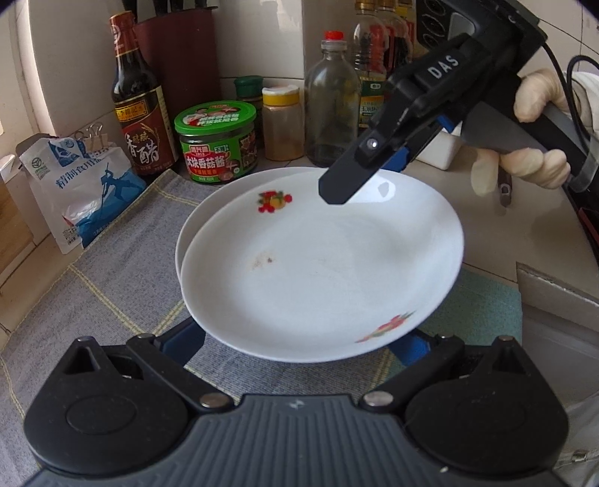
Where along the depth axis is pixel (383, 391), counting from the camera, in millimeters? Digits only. 64
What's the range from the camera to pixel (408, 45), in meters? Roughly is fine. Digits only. 0.38
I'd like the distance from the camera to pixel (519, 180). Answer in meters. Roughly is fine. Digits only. 0.34
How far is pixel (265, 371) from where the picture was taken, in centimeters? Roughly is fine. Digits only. 17
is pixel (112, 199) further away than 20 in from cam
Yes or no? No.
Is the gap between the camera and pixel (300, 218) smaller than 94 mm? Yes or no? No.
